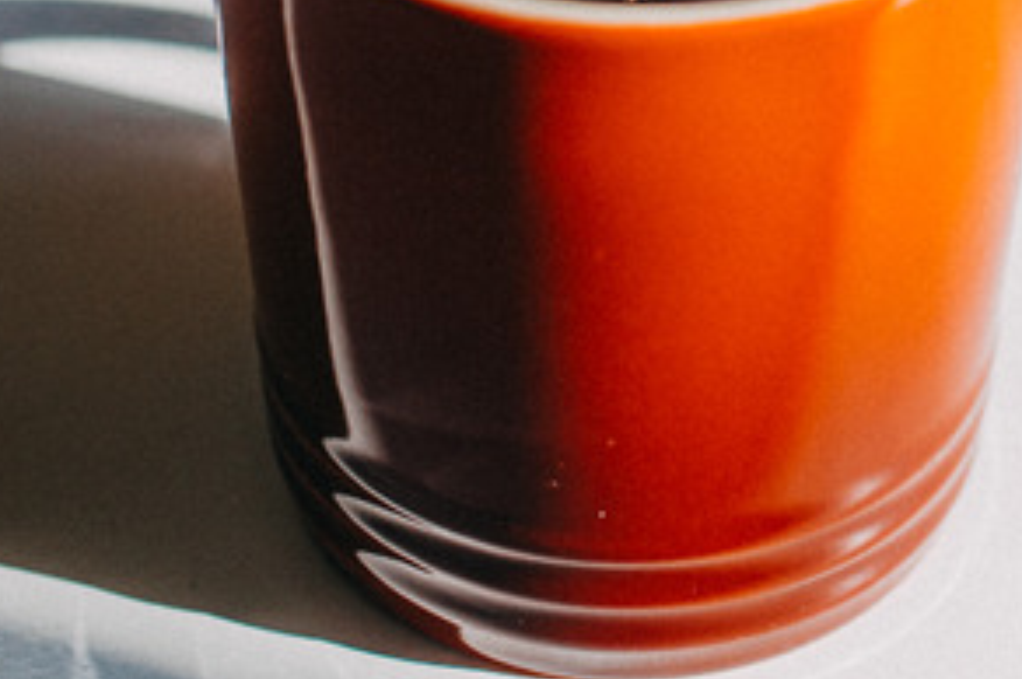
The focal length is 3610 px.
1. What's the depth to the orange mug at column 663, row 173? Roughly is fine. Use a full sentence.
The camera sees the orange mug at column 663, row 173 at a depth of 33cm.
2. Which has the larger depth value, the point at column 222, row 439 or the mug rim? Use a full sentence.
When the point at column 222, row 439 and the mug rim are compared by camera distance, the farther is the point at column 222, row 439.
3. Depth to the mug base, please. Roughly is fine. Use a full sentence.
The mug base sits 36cm from the camera.
